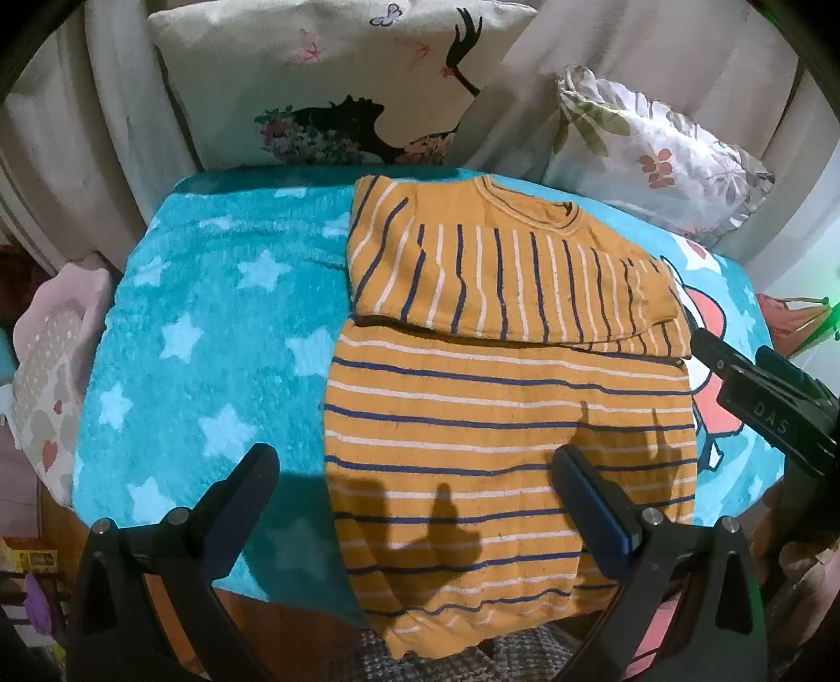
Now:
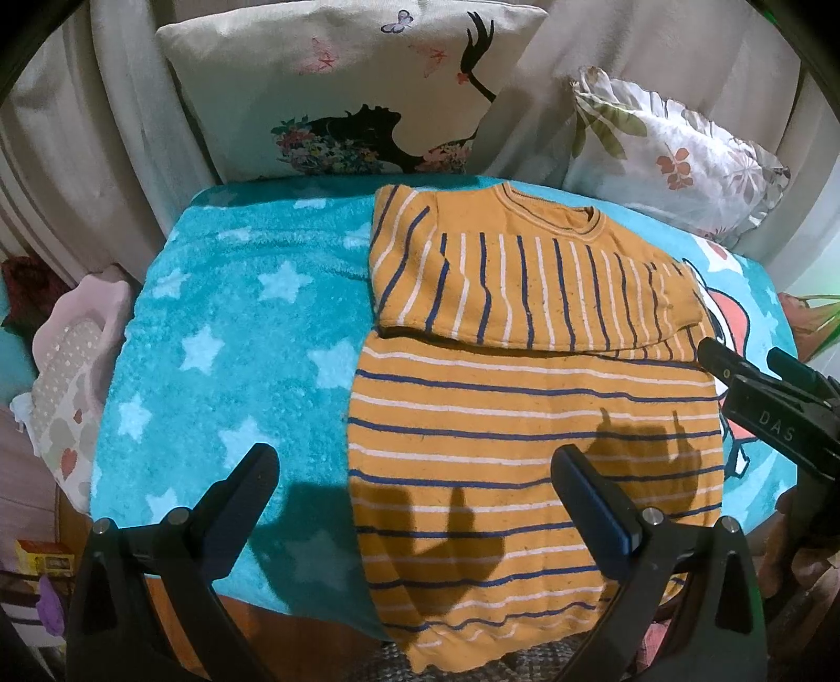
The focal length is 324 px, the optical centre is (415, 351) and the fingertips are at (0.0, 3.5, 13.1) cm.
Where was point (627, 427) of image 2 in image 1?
[599, 418]
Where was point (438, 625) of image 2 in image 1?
[415, 611]
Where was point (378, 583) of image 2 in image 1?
[356, 568]
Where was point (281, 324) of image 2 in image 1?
[259, 313]
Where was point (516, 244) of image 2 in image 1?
[493, 237]
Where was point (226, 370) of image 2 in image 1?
[205, 359]
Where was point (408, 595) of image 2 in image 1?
[386, 581]
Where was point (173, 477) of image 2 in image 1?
[154, 467]
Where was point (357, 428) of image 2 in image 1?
[334, 415]
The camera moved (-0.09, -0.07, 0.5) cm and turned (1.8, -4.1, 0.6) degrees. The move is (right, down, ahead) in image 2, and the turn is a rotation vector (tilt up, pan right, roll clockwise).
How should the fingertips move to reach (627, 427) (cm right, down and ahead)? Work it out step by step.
Same point in image 1: (599, 418)
Lens distortion: too large to triangulate
Depth by eye ≈ 24.2 cm
Right of the camera ≈ 19.2 cm
Down from the camera ≈ 6.9 cm
Offset = (right, down, depth) - fingertips = (19.2, 6.9, 24.2) - (0.0, 3.5, 13.1) = (19.2, 3.4, 11.1) cm
Between the fingers? no
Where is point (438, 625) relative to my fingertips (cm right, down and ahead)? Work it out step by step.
Same point in image 1: (415, 611)
Lens distortion: too large to triangulate
Depth by eye ≈ 17.1 cm
Right of the camera ≈ 1.6 cm
Down from the camera ≈ 20.0 cm
Offset = (right, down, depth) - fingertips = (1.6, 20.0, 17.1) - (0.0, 3.5, 13.1) = (1.6, 16.5, 4.0) cm
Between the fingers? no
